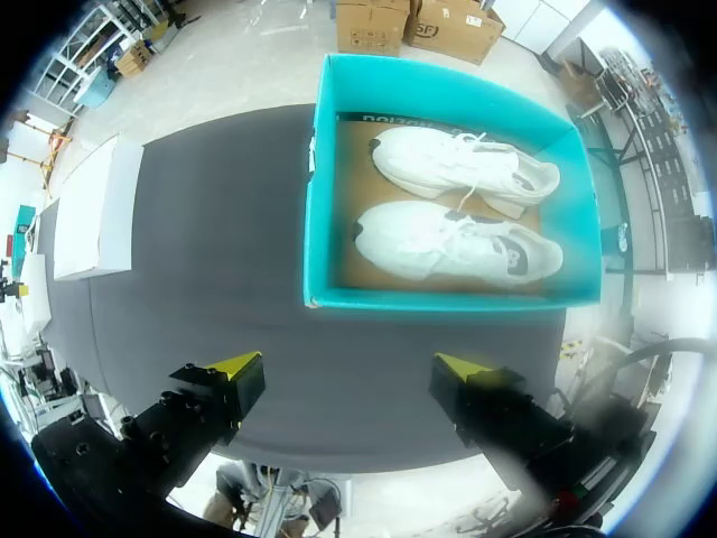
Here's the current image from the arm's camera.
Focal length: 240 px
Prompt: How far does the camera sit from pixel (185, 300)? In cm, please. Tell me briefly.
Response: I'd estimate 34.5 cm.

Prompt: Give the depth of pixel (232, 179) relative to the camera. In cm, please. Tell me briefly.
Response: That's 34.5 cm.

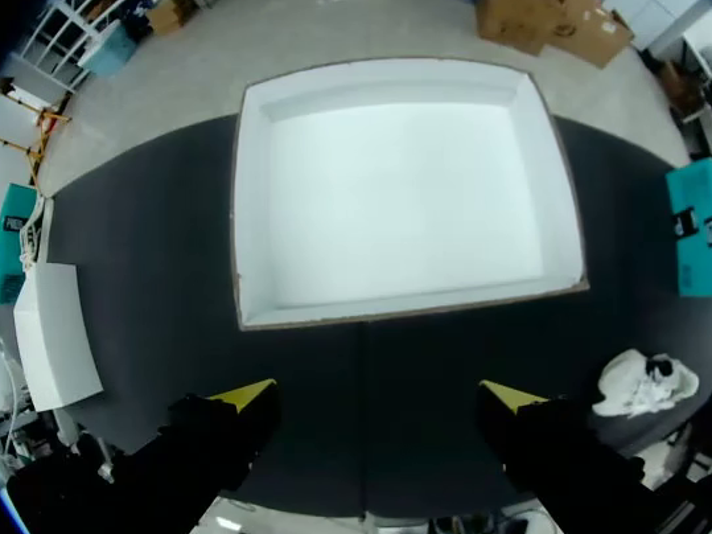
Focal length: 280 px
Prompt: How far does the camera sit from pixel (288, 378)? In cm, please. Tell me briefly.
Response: I'd estimate 35.4 cm.

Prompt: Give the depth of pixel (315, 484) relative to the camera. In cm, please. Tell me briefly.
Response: That's 34.1 cm.

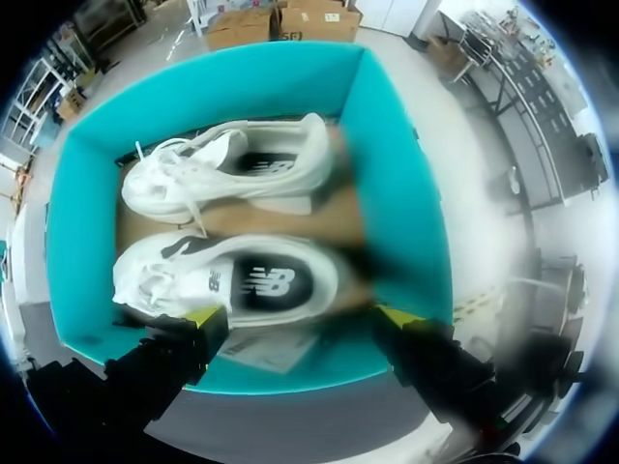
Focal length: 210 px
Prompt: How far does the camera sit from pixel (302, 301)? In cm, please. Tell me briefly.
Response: I'd estimate 20.3 cm.

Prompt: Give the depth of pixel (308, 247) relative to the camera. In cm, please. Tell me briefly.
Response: That's 17.0 cm.

